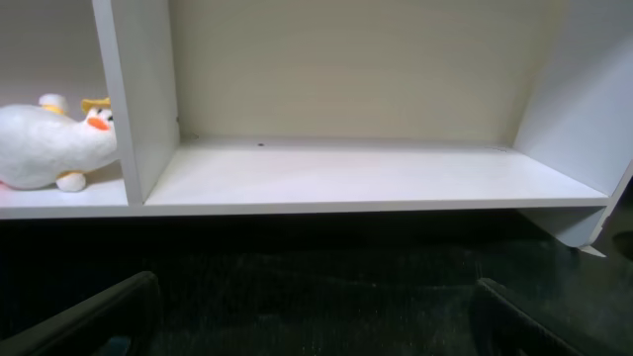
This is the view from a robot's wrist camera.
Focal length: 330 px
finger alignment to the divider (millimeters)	157 to the left, 5 up
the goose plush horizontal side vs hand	left
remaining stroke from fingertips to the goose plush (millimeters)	182
